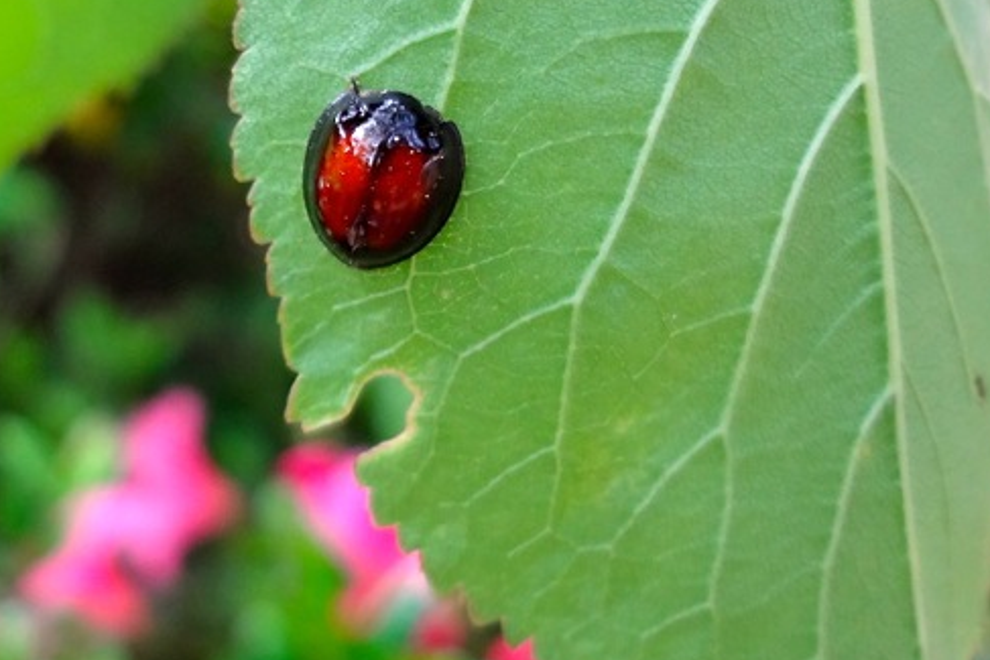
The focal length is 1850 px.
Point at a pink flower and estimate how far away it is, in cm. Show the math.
Position in the image: (137, 520)
Endpoints: (76, 614), (204, 407)
Size in the image = √((204 - 76)² + (614 - 407)²) = 243 px
Physical size ≈ 4.0 cm
Distance = focal length × physical size / size in the image = 1850 × 4.0 / 243 = 30.5 cm
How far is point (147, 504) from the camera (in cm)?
30.2
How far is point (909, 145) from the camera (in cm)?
16.1
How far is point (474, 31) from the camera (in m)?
0.159
